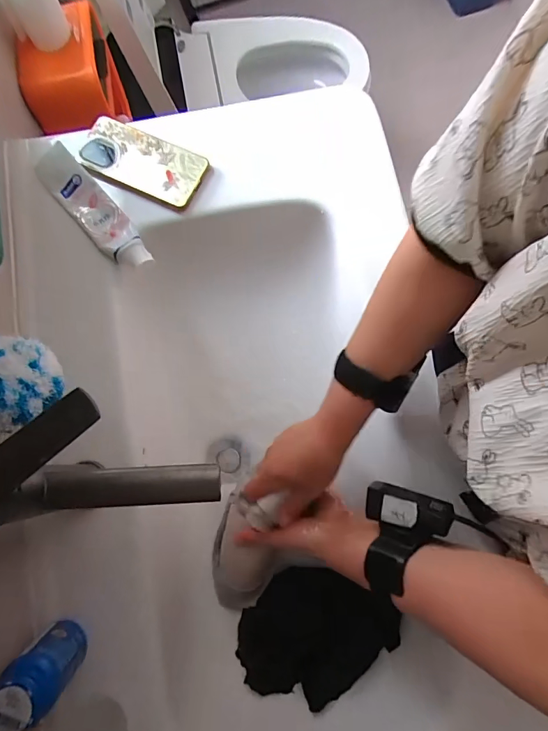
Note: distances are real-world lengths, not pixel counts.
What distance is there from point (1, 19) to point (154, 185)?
13.52 inches

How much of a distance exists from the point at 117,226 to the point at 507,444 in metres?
0.458

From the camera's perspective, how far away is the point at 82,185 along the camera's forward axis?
1.601 ft

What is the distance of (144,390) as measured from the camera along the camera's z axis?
538mm

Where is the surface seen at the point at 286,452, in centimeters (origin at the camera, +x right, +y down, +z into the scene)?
(1.1, 8.7, 40.2)

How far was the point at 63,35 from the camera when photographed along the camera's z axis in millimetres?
589

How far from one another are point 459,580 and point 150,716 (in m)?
0.335

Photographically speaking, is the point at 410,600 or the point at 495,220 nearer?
the point at 495,220

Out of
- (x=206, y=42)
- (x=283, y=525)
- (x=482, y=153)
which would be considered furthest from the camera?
(x=206, y=42)

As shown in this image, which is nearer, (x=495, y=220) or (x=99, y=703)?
(x=495, y=220)

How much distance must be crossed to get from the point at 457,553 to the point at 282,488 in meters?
0.161

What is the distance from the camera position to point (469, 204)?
25.3 cm

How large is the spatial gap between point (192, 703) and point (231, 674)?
53 mm

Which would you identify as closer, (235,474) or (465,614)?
(465,614)

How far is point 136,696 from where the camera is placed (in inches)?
15.54

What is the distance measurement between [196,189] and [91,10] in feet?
1.282

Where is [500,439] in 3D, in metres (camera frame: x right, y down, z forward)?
(0.146, 0.049, 0.274)

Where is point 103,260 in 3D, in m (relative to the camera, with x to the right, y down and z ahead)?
(-0.209, -0.127, 0.482)

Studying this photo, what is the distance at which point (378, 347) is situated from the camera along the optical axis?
35.6 centimetres

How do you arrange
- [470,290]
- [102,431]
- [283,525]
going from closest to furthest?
1. [470,290]
2. [283,525]
3. [102,431]

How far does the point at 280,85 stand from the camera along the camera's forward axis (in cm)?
125.0

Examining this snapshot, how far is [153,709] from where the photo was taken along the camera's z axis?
15.55 inches

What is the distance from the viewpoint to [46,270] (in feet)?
1.584
